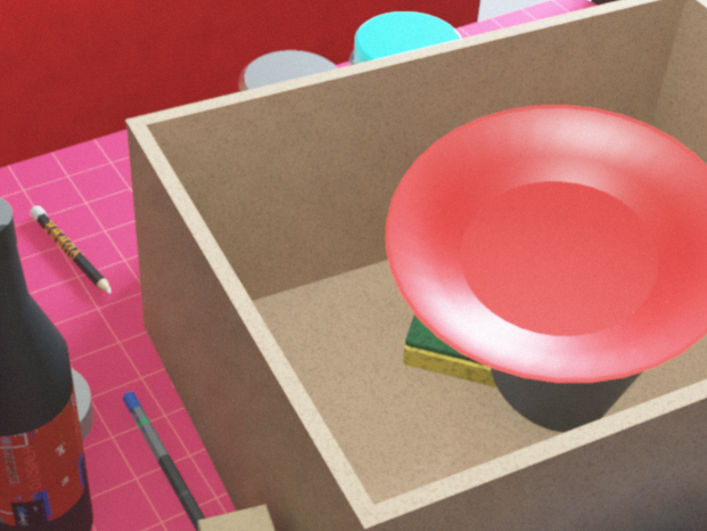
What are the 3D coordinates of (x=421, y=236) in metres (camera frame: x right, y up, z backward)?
(0.038, 0.016, -0.677)

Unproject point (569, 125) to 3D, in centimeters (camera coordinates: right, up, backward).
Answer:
(12.6, 8.1, -71.2)

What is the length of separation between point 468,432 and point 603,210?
16.2 centimetres

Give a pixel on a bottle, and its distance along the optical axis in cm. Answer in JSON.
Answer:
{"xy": [13, 395], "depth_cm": 57.1}

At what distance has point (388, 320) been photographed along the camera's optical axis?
0.815 m

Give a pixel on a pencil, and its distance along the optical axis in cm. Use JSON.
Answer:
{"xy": [163, 459], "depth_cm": 71.5}

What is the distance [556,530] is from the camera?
22.74 inches

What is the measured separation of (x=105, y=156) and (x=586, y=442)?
51.7 cm

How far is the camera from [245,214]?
0.766 m

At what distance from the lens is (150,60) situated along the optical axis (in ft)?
3.667

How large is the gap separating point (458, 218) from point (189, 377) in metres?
0.184

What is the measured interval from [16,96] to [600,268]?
0.603 metres

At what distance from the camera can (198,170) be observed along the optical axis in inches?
28.49

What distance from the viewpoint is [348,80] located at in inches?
28.83

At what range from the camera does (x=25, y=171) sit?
91.2 cm

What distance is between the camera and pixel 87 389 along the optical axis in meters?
0.736
